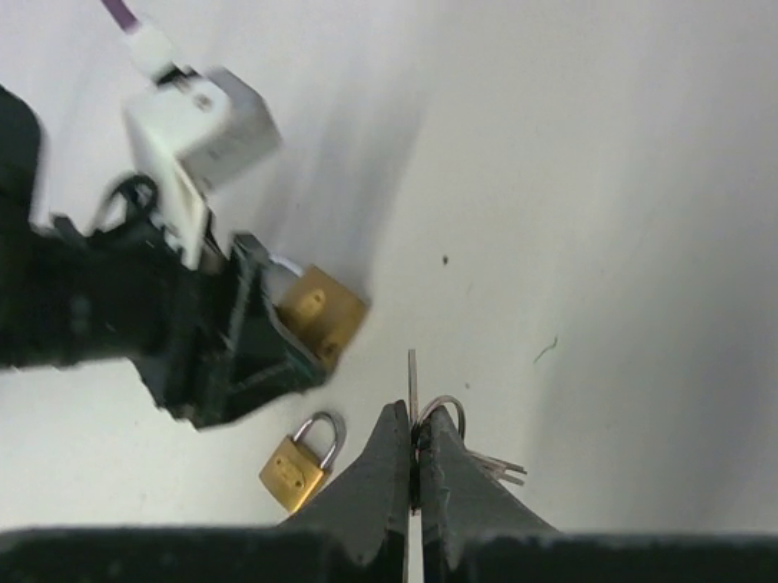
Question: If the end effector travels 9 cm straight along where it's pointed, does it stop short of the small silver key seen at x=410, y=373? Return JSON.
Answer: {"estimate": true}

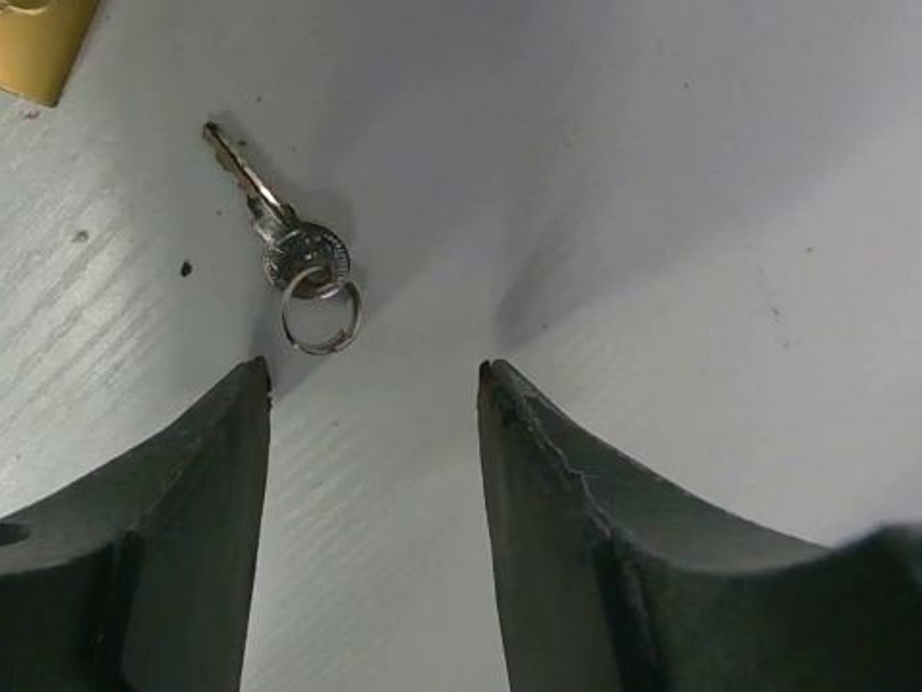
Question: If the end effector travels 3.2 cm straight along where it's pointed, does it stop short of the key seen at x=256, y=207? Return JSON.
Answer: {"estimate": false}

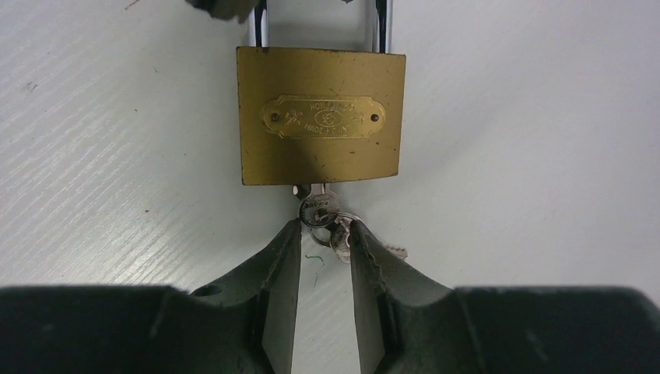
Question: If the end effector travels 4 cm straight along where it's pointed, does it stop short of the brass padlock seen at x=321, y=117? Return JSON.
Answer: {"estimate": false}

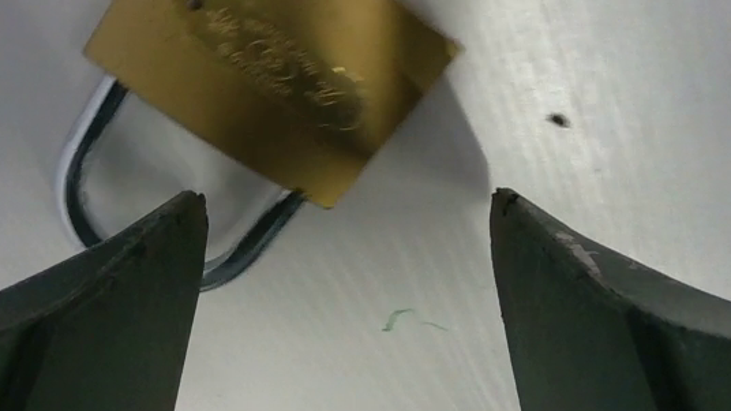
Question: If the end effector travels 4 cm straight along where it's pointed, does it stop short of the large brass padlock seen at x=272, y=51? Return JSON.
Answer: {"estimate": false}

